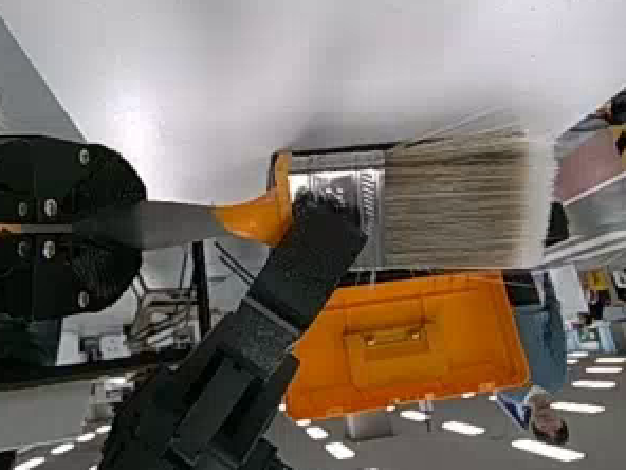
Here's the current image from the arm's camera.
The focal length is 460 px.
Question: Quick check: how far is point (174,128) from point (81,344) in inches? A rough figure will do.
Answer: 312

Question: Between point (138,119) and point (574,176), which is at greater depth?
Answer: point (574,176)

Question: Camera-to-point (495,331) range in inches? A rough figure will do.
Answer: 29

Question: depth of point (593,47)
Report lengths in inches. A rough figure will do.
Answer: 17

